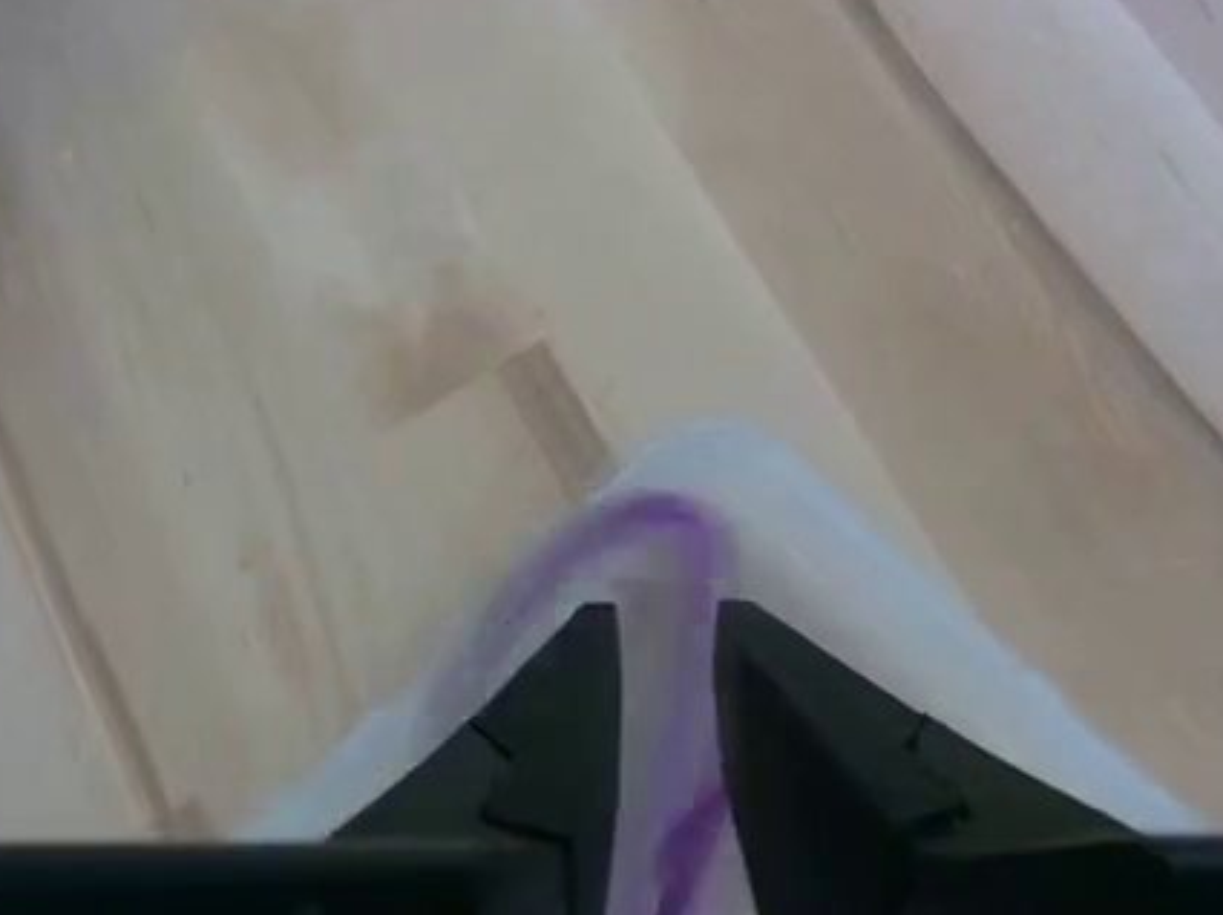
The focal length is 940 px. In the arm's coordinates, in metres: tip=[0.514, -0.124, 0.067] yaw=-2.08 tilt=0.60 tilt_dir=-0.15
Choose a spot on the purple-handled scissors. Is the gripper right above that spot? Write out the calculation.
Purple-handled scissors: pixel (648, 545)
Going straight down, the gripper lands at: (735, 668)
Error right in the image ≈ -0.016 m
Error up in the image ≈ 0.023 m
Image right, in the arm's axes = (cos(yaw), sin(yaw)) = (cos(-2.08), sin(-2.08)) = (-0.487, -0.873)
Image up, in the arm's axes = (-sin(yaw), cos(yaw)) = (0.873, -0.487)
Move = error right × image right + error up × image up = -0.016 × (-0.487, -0.873) + 0.023 × (0.873, -0.487) = (0.028, 0.003) m
Target = tip + move = (0.514, -0.124) + (0.028, 0.003) = (0.542, -0.121) m
Distance to move = √(0.028² + 0.003²) = 0.028 m
Lined up (within 0.02 m)? 0.028 ≥ 0.02, so no
